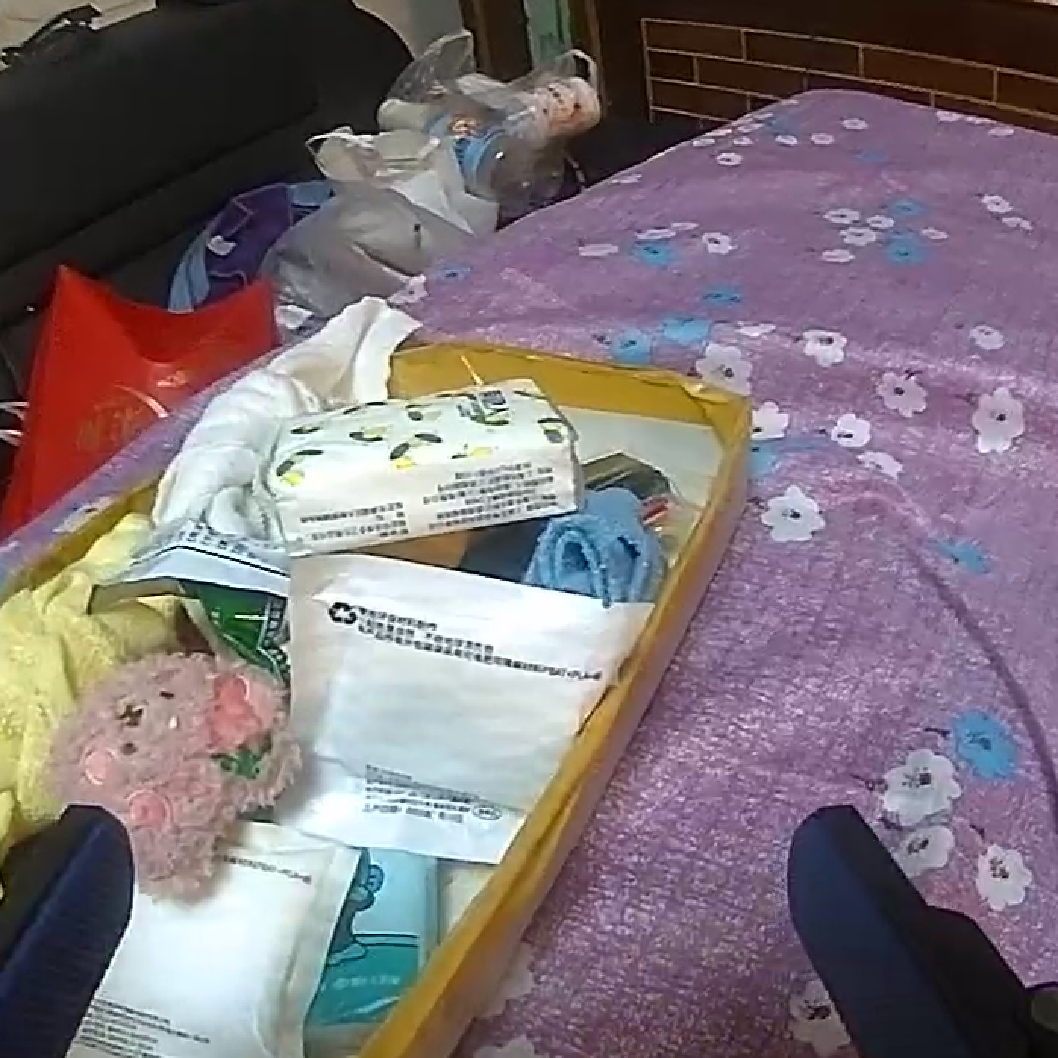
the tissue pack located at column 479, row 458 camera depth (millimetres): 222
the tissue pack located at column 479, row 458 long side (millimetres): 76
